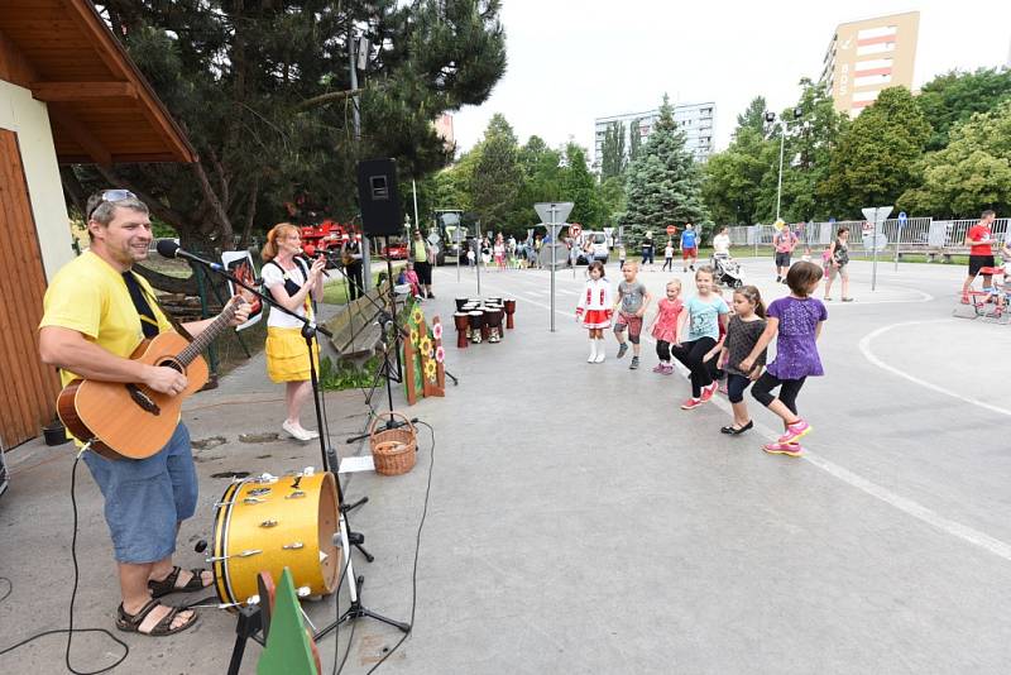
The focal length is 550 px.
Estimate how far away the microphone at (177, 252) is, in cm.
278.7
